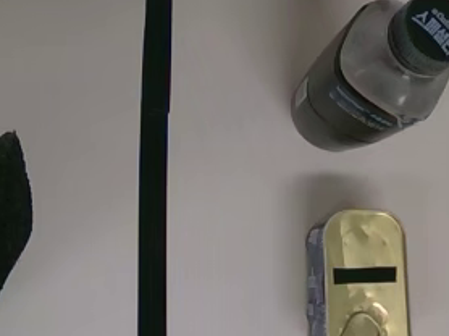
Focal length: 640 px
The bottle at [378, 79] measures 0.069 m across.
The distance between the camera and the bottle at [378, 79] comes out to 0.348 m.
